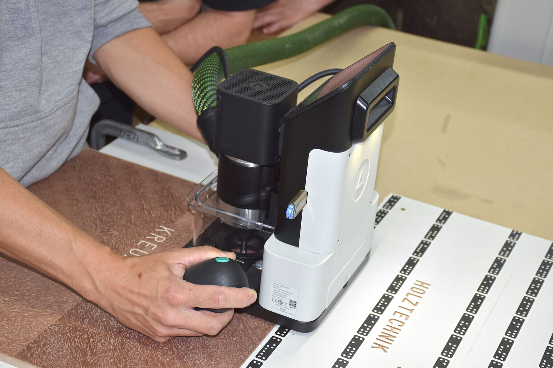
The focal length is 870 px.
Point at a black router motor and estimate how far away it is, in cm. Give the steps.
Location: (250, 141)
Edge pixels: (244, 216), (256, 70)
Span in the image = sqrt((256 - 244)**2 + (216 - 70)**2) = 146 px
Physical span ~ 17.9 cm
Depth = focal length * physical span / span in the image = 870 * 17.9 / 146 = 106.7 cm
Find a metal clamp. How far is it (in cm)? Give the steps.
Location: (132, 137)
Edge pixels: (92, 128), (185, 152)
Span in the image = sqrt((185 - 92)**2 + (152 - 128)**2) = 96 px
Physical span ~ 16.0 cm
Depth = focal length * physical span / span in the image = 870 * 16.0 / 96 = 145.0 cm
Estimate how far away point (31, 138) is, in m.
1.25
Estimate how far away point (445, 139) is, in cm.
152.4
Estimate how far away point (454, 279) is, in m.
1.22
